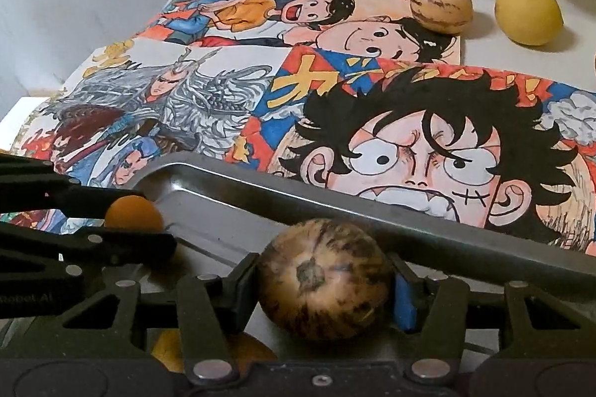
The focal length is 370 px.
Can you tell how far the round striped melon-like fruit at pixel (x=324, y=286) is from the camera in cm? about 11.0 centimetres
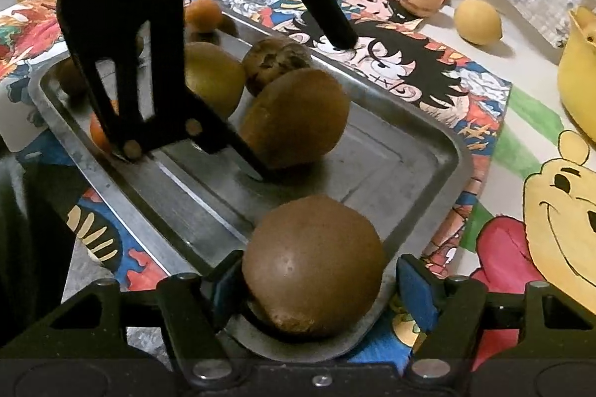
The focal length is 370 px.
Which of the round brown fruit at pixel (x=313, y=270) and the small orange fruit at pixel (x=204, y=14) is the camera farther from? the small orange fruit
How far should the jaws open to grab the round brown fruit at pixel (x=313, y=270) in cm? about 4.9 centimetres
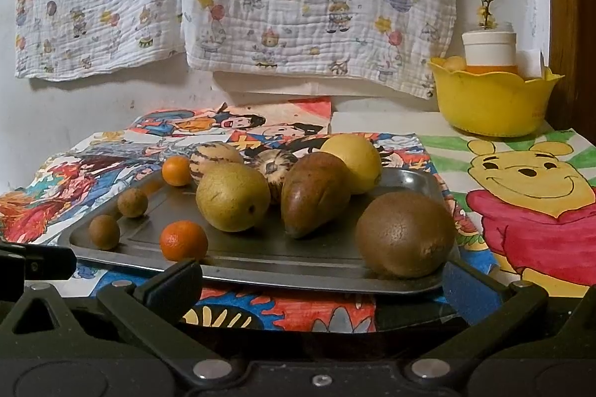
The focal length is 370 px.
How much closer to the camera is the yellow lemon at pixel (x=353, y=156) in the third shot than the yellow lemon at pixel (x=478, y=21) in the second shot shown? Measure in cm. 6.4 centimetres
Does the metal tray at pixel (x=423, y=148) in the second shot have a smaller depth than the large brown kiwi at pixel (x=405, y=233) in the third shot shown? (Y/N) N
